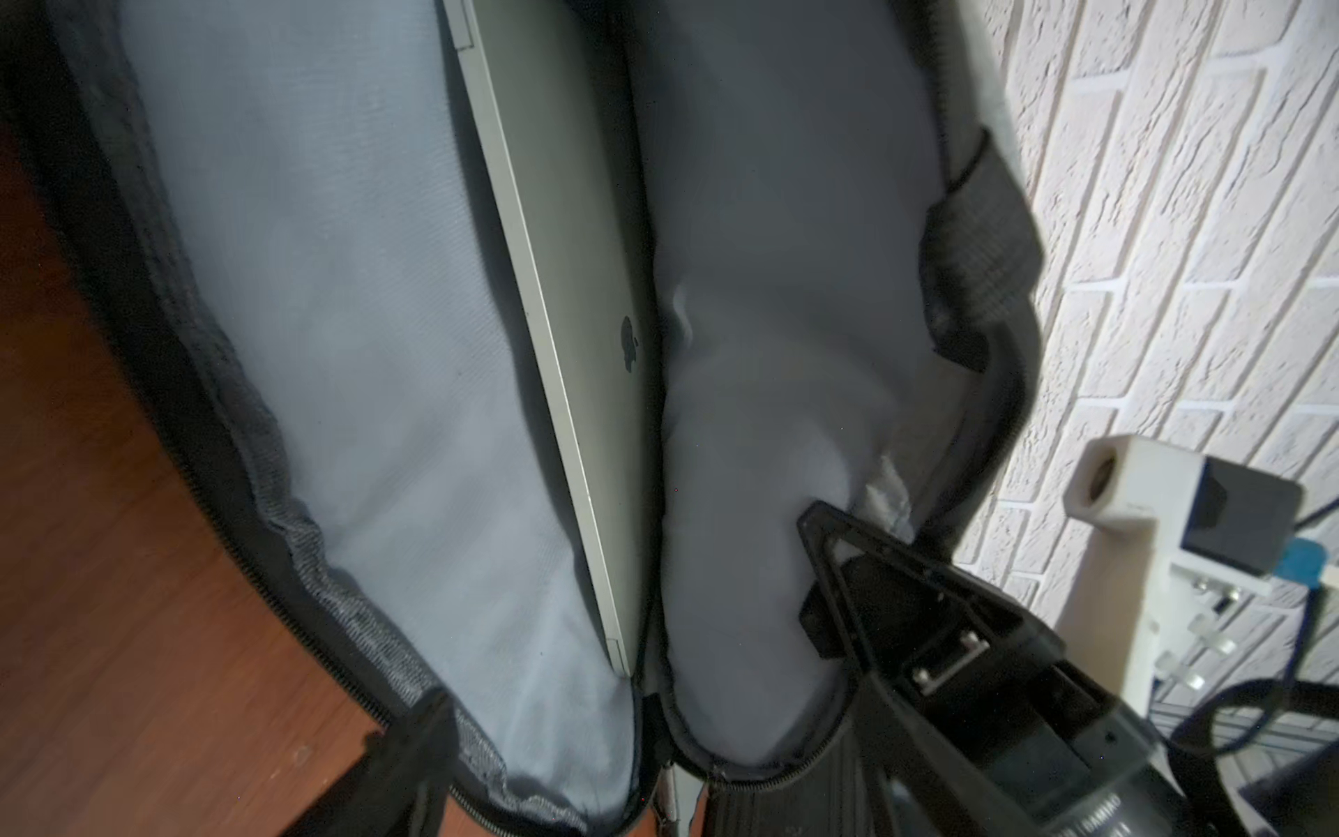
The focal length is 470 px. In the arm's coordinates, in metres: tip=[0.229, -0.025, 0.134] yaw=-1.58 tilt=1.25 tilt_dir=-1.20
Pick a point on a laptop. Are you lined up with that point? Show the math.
Laptop: at (580, 291)
Going straight down, the gripper lands at: (262, 594)
Error right in the image ~ 0.099 m
Error up in the image ~ 0.092 m
Image right, in the arm's axes = (cos(yaw), sin(yaw)) = (cos(-1.58), sin(-1.58)) = (-0.009, -1.000)
Image up, in the arm's axes = (-sin(yaw), cos(yaw)) = (1.000, -0.009)
Move = error right * image right + error up * image up = 0.099 * (-0.009, -1.000) + 0.092 * (1.000, -0.009) = (0.091, -0.100) m
New position = tip + move = (0.229, -0.025) + (0.091, -0.100) = (0.320, -0.125) m
Distance to move = sqrt(0.091**2 + (-0.100)**2) = 0.135 m
Lined up (within 0.02 m)? 0.135 >= 0.02, so no
